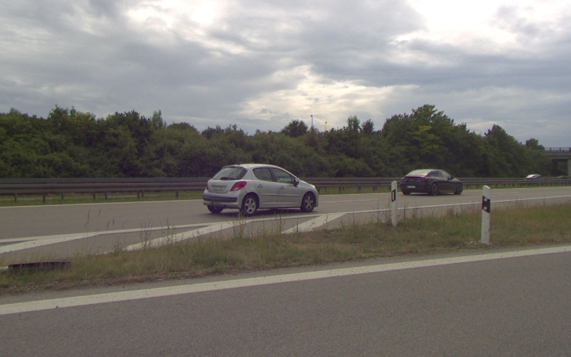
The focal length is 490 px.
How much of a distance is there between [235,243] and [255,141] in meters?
48.7

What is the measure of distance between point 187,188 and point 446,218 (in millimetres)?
6530

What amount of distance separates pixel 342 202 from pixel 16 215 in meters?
11.3

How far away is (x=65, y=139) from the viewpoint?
38.9m

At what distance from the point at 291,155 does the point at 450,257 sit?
158 ft

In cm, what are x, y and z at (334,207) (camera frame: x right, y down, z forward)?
(153, 88, 1633)

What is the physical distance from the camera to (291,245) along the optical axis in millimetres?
8224

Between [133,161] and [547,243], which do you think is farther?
[133,161]

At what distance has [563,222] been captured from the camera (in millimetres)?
13582

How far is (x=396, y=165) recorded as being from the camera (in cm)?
7065

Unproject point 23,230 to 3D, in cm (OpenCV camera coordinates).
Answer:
(-518, 100, 924)

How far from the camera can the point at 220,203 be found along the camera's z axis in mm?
13244

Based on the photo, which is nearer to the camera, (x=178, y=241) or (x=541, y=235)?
(x=178, y=241)

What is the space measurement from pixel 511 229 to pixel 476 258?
4.64m

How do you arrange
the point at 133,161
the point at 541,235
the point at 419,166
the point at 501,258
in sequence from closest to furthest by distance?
1. the point at 501,258
2. the point at 541,235
3. the point at 133,161
4. the point at 419,166

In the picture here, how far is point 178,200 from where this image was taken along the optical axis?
12.2m

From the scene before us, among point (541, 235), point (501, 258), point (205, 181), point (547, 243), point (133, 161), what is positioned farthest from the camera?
point (133, 161)

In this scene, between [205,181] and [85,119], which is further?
[85,119]

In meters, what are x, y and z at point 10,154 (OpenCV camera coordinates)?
(-19.60, -1.62, 33.09)

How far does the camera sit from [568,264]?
780 centimetres

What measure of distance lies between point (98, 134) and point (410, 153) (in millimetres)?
49988

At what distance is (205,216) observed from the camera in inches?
488

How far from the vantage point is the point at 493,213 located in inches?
577
